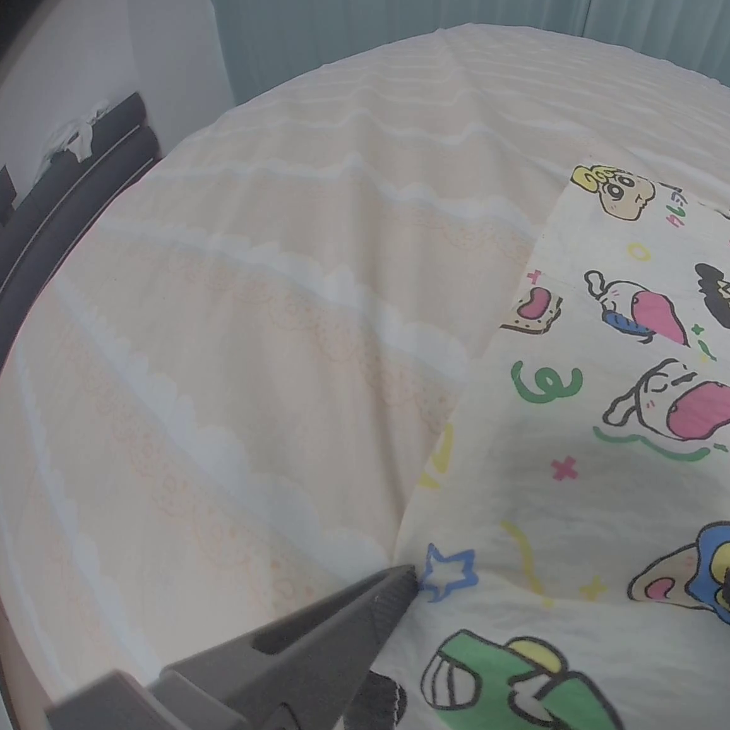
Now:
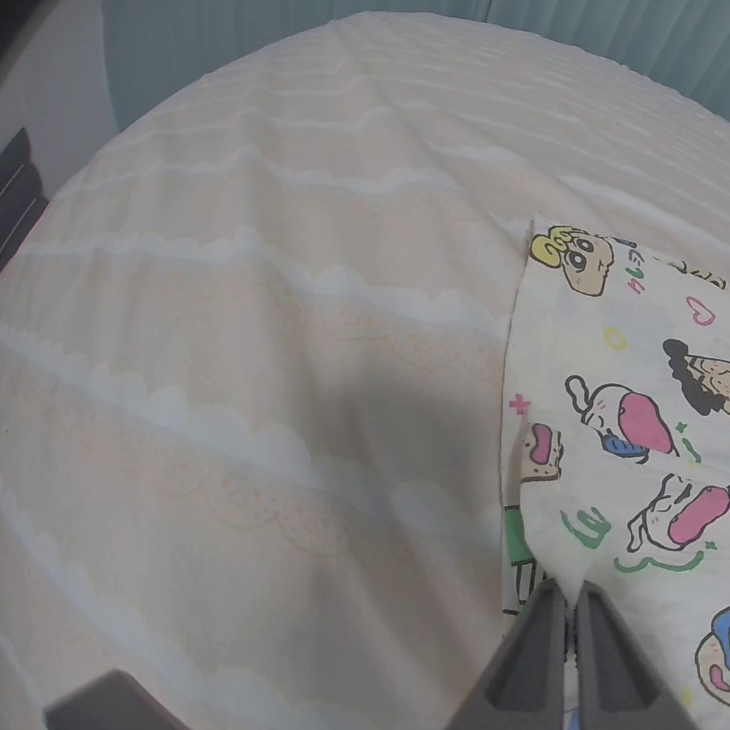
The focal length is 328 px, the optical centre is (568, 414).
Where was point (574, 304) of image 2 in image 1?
[605, 222]
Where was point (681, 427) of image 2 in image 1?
[697, 329]
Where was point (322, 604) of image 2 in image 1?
[320, 391]
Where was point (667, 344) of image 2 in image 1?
[699, 267]
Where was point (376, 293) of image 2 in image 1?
[441, 201]
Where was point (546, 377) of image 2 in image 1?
[567, 265]
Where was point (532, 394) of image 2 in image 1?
[548, 272]
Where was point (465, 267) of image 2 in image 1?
[518, 191]
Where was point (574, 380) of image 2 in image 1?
[594, 273]
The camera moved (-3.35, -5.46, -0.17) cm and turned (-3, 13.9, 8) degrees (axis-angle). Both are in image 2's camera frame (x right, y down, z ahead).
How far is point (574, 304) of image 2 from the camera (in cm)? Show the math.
In image 1: (605, 222)
Lens distortion: too large to triangulate
Depth by eye ≈ 14.5 cm
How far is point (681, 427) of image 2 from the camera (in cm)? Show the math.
In image 1: (697, 329)
Lens distortion: too large to triangulate
Depth by eye ≈ 14.1 cm
